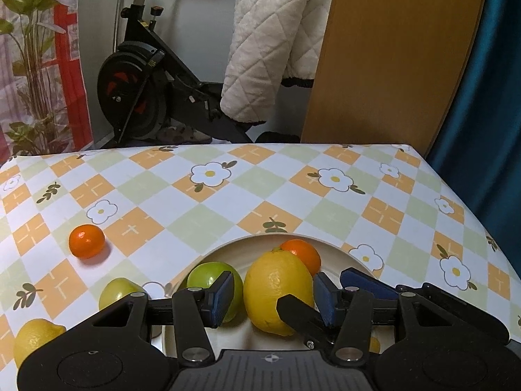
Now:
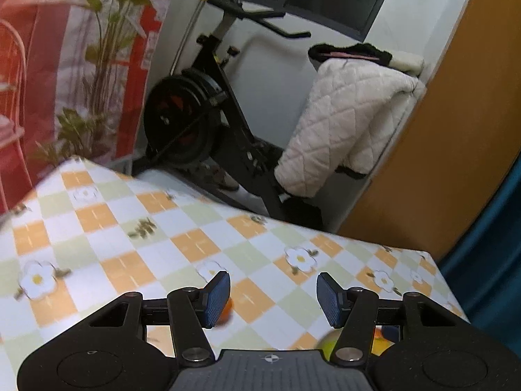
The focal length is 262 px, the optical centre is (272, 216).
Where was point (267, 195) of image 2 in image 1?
[234, 136]
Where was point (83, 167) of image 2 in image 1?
[14, 163]
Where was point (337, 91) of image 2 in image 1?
[255, 4]
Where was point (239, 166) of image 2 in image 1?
[200, 116]
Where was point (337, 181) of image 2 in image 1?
[304, 101]
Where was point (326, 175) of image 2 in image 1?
[272, 92]
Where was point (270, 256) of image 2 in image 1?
[170, 179]
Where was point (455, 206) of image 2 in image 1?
[424, 82]
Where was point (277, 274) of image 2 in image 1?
[173, 196]
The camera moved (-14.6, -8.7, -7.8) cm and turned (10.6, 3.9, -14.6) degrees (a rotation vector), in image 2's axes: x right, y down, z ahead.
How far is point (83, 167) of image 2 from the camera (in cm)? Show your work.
In image 1: (14, 163)
Lens distortion: too large to triangulate
Estimated depth: about 37.7 cm
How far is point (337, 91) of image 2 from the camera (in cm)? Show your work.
In image 1: (255, 4)
Lens distortion: too large to triangulate
Estimated depth: about 70.1 cm
